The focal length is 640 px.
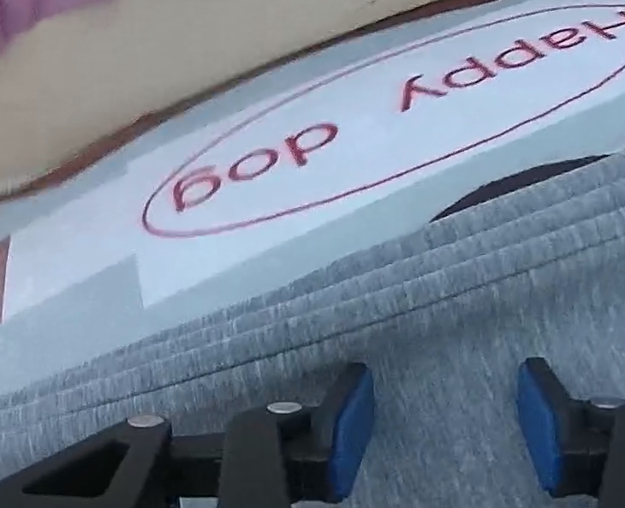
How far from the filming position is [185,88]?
34.1cm

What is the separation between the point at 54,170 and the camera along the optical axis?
1.146 ft

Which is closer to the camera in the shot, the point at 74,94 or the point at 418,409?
the point at 418,409

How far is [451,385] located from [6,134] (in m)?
0.296

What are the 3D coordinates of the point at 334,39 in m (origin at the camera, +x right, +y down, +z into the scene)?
(0.010, -0.121, 0.350)

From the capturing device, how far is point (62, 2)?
295mm

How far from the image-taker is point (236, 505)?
77 millimetres

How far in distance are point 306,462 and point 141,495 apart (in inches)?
1.10

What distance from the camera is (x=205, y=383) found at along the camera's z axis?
0.151m

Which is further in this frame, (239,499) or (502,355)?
(502,355)

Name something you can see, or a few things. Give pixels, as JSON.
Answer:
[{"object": "checked mat", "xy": [71, 259]}]

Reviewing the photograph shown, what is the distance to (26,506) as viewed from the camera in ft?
0.240

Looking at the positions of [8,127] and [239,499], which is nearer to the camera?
[239,499]

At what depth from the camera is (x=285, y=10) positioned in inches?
12.74

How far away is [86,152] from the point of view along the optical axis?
13.80 inches

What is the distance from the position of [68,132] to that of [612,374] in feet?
1.007

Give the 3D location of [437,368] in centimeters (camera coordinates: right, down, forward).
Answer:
(2.9, 2.7, 14.6)

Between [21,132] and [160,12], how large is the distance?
0.104 meters
